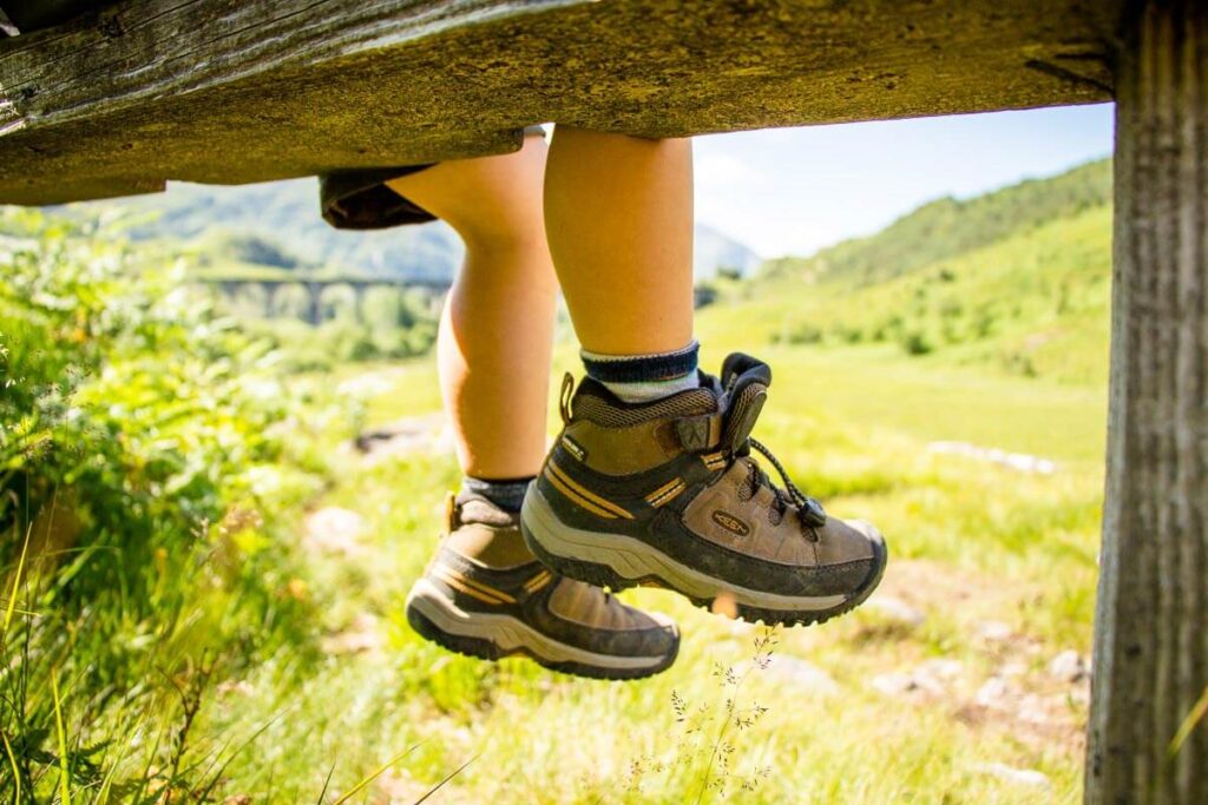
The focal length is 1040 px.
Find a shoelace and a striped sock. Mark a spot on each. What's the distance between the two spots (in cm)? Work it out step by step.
Shoelace: pixel (792, 489), depth ≈ 60.8 cm
Striped sock: pixel (645, 373), depth ≈ 55.2 cm
Gap across the image ≈ 11.0 cm
Depth gap = 60.8 − 55.2 = 5.6 cm
Total distance = √(gap across the image² + depth gap²) = √(11.0² + 5.6²) = 12.3 cm
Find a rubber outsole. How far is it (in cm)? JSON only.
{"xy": [702, 601], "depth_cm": 57.5}
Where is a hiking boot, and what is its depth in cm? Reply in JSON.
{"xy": [693, 506], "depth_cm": 56.5}
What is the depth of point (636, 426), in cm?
56.1
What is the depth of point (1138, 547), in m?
0.329
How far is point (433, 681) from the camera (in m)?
0.837
